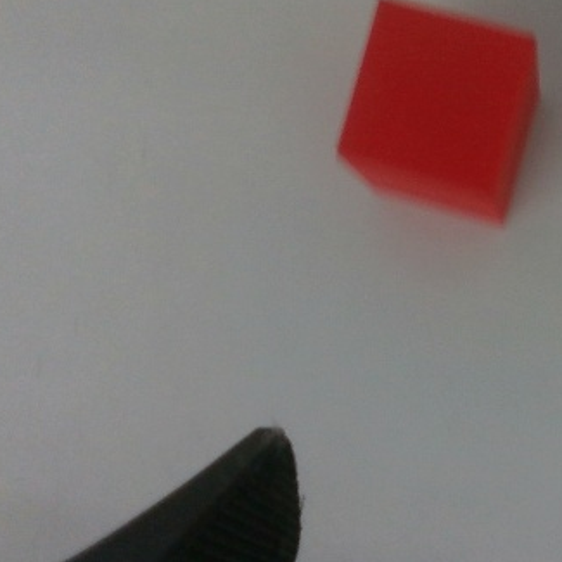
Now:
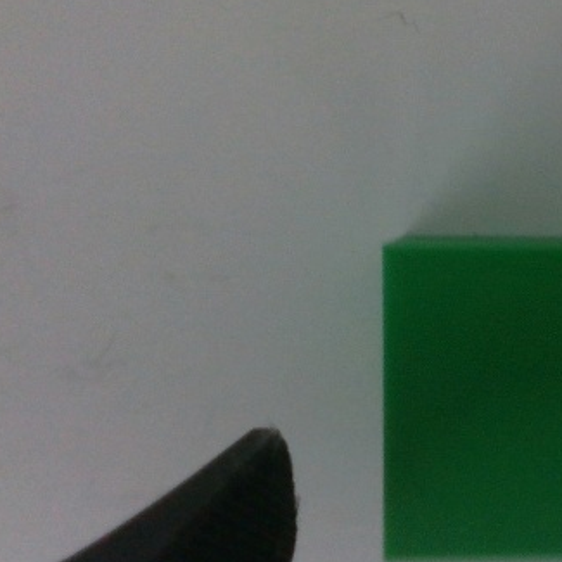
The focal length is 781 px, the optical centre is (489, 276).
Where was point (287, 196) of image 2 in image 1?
out of view
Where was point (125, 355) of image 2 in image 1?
out of view
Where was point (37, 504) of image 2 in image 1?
out of view
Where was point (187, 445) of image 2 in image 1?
out of view
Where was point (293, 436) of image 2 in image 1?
out of view
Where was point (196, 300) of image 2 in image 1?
out of view
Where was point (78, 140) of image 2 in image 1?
out of view
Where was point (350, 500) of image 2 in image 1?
out of view
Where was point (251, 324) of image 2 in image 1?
out of view
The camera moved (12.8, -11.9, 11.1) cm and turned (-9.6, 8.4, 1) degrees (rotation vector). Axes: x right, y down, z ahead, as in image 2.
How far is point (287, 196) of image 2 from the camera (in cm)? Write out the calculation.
Same point in image 1: out of view, so can't triangulate
Depth by eye: about 16.8 cm
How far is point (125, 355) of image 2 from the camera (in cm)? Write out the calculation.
Same point in image 1: out of view, so can't triangulate
Depth by eye: about 16.9 cm
